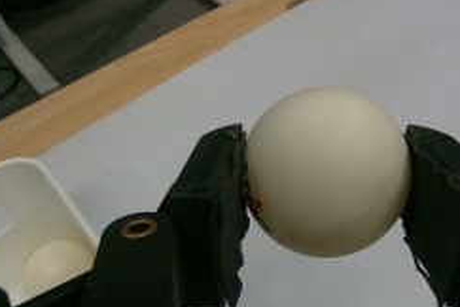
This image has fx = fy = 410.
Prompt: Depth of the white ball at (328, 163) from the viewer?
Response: ~3.5 in

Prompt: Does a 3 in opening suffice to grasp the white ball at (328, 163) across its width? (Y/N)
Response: Y

